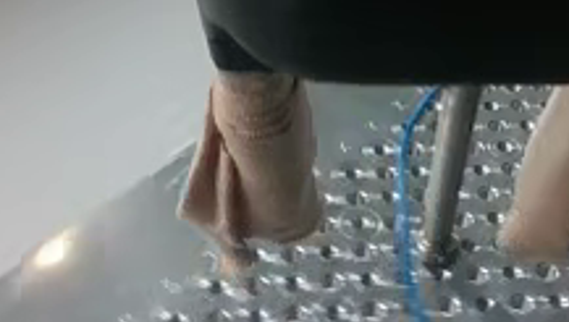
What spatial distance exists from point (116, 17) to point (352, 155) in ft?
0.505

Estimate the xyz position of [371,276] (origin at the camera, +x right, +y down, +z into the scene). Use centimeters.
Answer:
(3.3, 4.4, 30.4)

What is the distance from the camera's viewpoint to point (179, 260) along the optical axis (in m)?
0.311

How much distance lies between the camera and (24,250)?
1.034ft

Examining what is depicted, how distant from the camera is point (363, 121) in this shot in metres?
0.365

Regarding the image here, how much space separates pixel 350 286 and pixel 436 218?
0.138 feet

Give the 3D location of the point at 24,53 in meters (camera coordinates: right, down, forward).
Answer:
(-0.124, -0.052, 0.401)

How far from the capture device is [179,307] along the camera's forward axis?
29.5cm

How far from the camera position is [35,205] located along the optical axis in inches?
13.04

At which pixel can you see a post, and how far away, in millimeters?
(452, 158), 270 millimeters

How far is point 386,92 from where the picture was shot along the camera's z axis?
378 millimetres

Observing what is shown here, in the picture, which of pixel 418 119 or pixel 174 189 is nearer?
pixel 174 189

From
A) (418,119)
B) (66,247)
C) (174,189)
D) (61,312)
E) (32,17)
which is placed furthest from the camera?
(32,17)

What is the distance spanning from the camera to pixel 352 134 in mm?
358

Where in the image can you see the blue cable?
(412, 294)

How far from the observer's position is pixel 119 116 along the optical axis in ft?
1.210

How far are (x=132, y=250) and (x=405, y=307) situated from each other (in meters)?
0.107

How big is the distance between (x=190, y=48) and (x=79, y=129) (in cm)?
7.2

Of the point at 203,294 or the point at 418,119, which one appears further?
the point at 418,119
